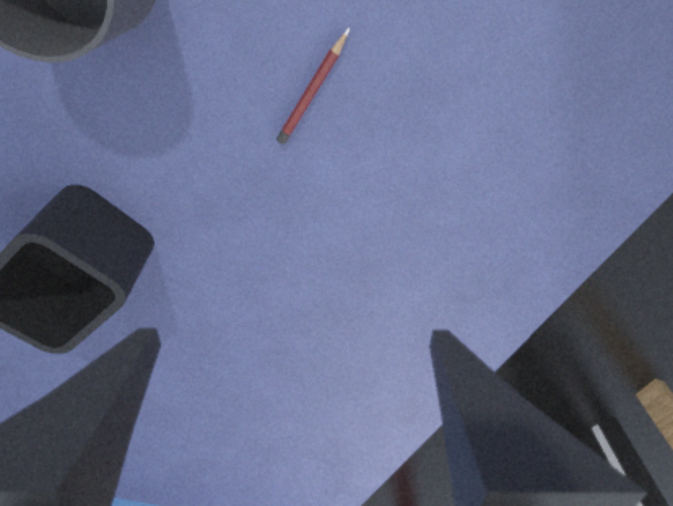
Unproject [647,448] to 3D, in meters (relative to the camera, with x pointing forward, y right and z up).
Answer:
(2.139, 1.439, -0.900)

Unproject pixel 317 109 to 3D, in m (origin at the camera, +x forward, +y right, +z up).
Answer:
(0.336, -0.014, 0.106)

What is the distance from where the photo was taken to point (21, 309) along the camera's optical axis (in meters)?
0.375

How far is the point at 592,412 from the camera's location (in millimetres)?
1962

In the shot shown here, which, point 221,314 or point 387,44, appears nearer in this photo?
point 387,44

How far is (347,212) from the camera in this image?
389 mm

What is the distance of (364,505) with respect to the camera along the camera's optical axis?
7.784 ft

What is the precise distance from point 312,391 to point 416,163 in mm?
297

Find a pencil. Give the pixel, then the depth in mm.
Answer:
[311, 90], 320 mm

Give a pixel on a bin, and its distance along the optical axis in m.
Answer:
[56,287], 0.410 m

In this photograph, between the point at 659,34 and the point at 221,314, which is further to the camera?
the point at 221,314

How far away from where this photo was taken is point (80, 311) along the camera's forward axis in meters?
0.409

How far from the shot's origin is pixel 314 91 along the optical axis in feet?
1.052

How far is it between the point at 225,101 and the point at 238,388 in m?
0.326

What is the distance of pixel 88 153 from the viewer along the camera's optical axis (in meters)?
0.352

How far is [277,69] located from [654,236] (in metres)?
1.519

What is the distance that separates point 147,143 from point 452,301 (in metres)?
0.310

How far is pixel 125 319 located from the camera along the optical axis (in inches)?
17.95

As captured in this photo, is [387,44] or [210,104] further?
[210,104]
